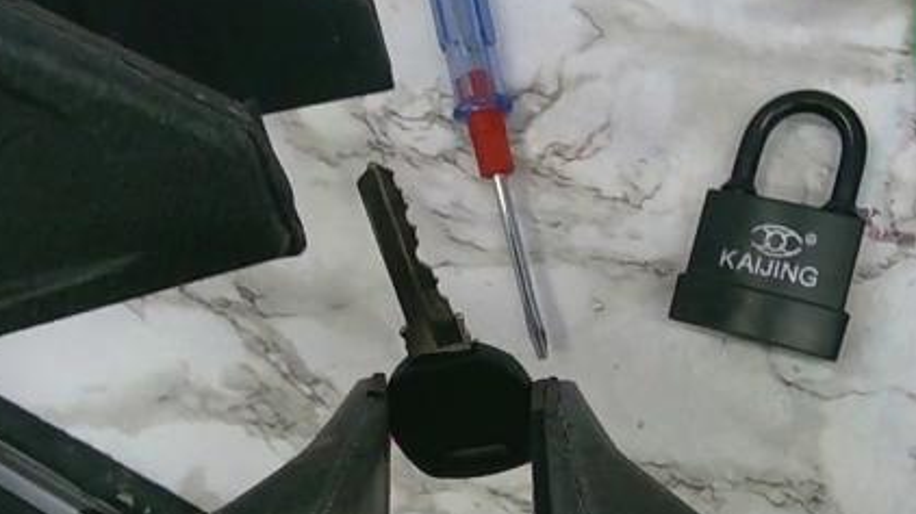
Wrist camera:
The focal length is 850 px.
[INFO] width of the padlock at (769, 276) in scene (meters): 0.05
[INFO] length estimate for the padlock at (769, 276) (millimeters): 88
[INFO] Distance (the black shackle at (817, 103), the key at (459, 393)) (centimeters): 20
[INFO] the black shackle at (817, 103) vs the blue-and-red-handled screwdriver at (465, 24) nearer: black shackle
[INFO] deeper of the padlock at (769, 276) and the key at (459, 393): padlock
